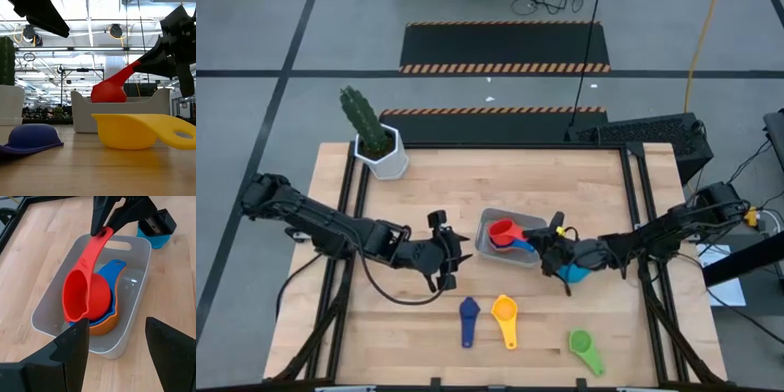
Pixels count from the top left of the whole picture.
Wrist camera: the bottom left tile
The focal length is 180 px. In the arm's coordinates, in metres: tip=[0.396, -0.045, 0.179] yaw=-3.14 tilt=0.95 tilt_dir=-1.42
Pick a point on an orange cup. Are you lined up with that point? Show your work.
Orange cup: pixel (108, 322)
Spot straight below the gripper: (135, 376)
Offset right in the picture ≈ -0.030 m
Offset up in the picture ≈ 0.070 m
Picture right, in the arm's axes = (cos(yaw), sin(yaw)) = (cos(-3.14), sin(-3.14)) = (-1.000, -0.002)
Picture up, in the arm's axes = (-sin(yaw), cos(yaw)) = (0.002, -1.000)
Move = offset right × picture right + offset up × picture up = -0.030 × (-1.000, -0.002) + 0.070 × (0.002, -1.000) = (0.030, -0.070) m
New position = tip + move = (0.396, -0.045) + (0.030, -0.070) = (0.426, -0.115) m
Distance to move = √(0.030² + (-0.070)²) = 0.076 m
Lined up (within 0.02 m)? 0.076 ≥ 0.02, so no
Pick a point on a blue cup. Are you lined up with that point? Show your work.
Blue cup: pixel (113, 269)
Spot straight below the gripper: (135, 376)
Offset right in the picture ≈ -0.017 m
Offset up in the picture ≈ 0.158 m
Picture right, in the arm's axes = (cos(yaw), sin(yaw)) = (cos(-3.14), sin(-3.14)) = (-1.000, -0.002)
Picture up, in the arm's axes = (-sin(yaw), cos(yaw)) = (0.002, -1.000)
Move = offset right × picture right + offset up × picture up = -0.017 × (-1.000, -0.002) + 0.158 × (0.002, -1.000) = (0.017, -0.158) m
New position = tip + move = (0.396, -0.045) + (0.017, -0.158) = (0.413, -0.203) m
Distance to move = √(0.017² + (-0.158)²) = 0.159 m
Lined up (within 0.02 m)? 0.159 ≥ 0.02, so no
